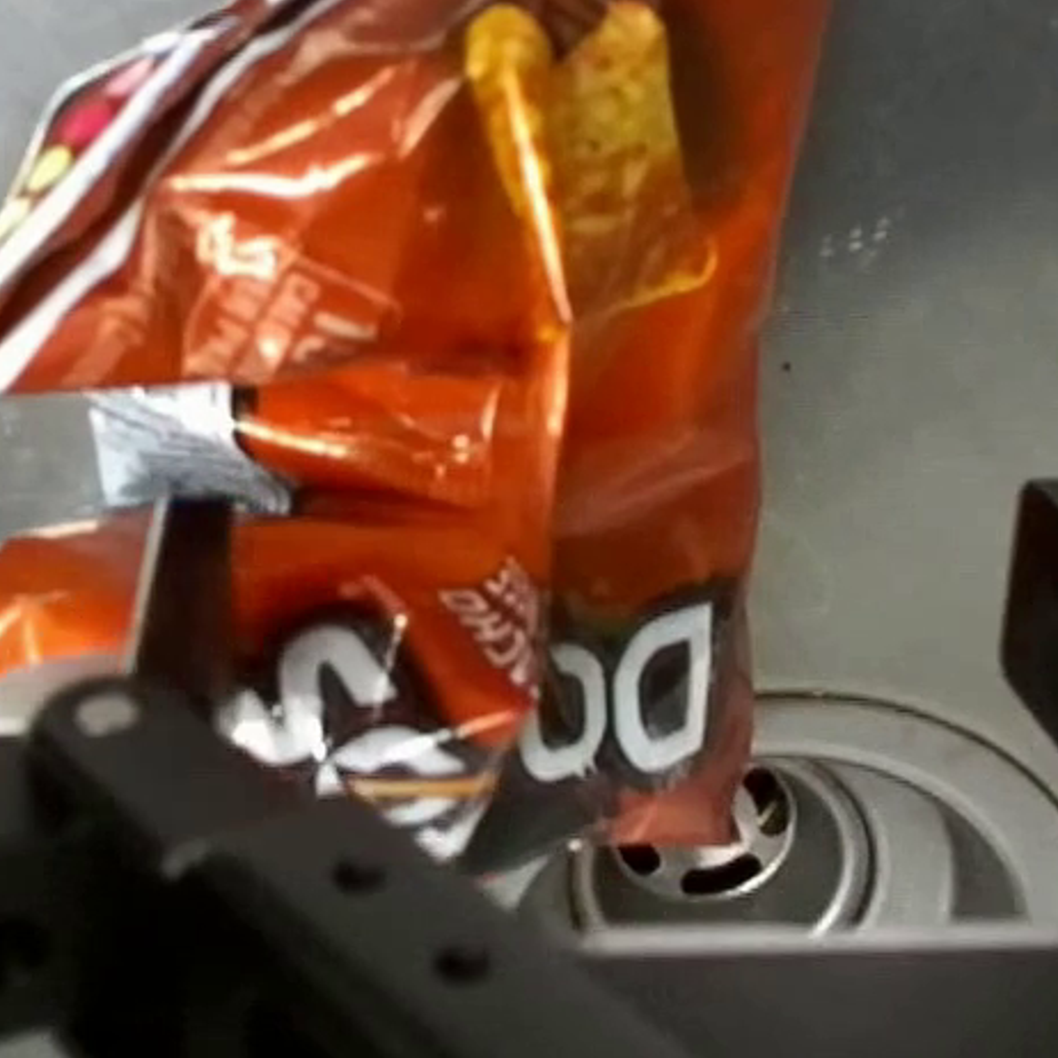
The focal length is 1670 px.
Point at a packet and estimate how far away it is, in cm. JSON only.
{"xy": [385, 223], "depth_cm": 16.1}
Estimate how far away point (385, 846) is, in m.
0.093
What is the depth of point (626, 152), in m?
0.174
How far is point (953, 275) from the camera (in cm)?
23.1
